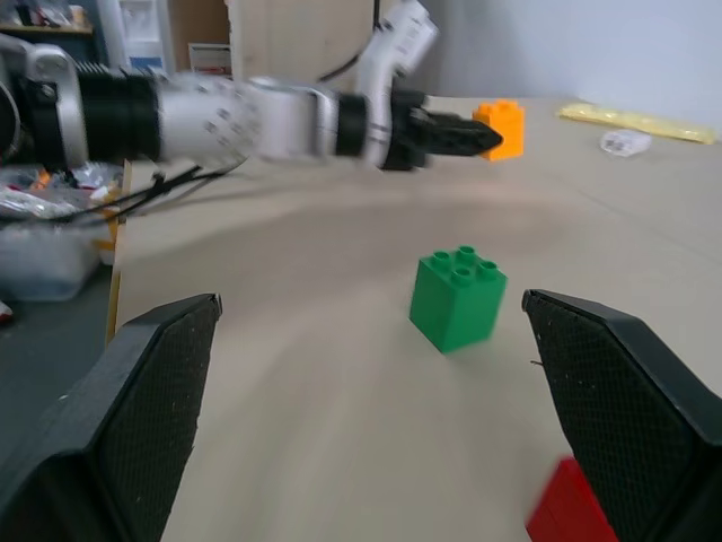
Q1. How far is the point at (320,366) from me, looking through this camera? I need it in centimetres.
A1. 20.4 cm.

Q2. How far is the point at (322,88) from me, looking through this camera? I need it in centimetres.
A2. 29.8 cm.

Q3. How far is the point at (134,104) from me, looking through this camera? I need it in centimetres.
A3. 24.6 cm.

Q4. How far is the point at (177,307) from me, looking through this camera? I need it in centimetres.
A4. 8.5 cm.

Q5. How far is the point at (716,409) from me, looking through this camera? I need it in centimetres.
A5. 5.9 cm.

